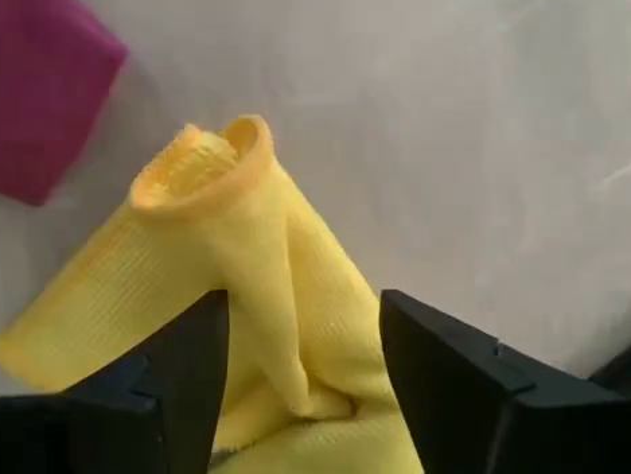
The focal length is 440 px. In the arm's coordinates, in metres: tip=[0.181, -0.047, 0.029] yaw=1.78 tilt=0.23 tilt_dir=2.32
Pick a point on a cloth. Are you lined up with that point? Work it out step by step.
Cloth: at (292, 341)
Going straight down, the gripper lands at: (300, 295)
Error right in the image ≈ -0.002 m
Error up in the image ≈ -0.012 m
Image right, in the arm's axes = (cos(yaw), sin(yaw)) = (cos(1.78), sin(1.78)) = (-0.208, 0.978)
Image up, in the arm's axes = (-sin(yaw), cos(yaw)) = (-0.978, -0.208)
Move = error right × image right + error up × image up = -0.002 × (-0.208, 0.978) + (-0.012) × (-0.978, -0.208) = (0.012, 0.001) m
New position = tip + move = (0.181, -0.047) + (0.012, 0.001) = (0.193, -0.046) m
Length of the move = √(0.012² + 0.001²) = 0.012 m
Lined up (within 0.02 m)? 0.012 < 0.02, so yes
